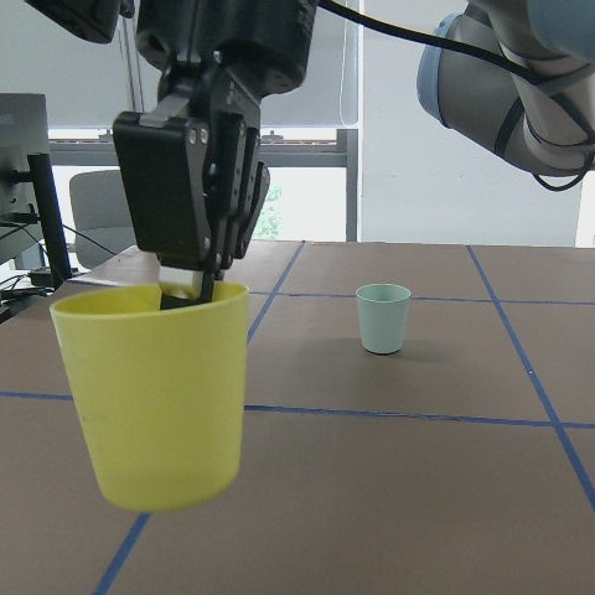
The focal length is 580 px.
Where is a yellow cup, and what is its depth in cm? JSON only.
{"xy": [161, 391], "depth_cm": 24.6}
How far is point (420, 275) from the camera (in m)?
1.15
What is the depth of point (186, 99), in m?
0.22
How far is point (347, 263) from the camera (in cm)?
123.1
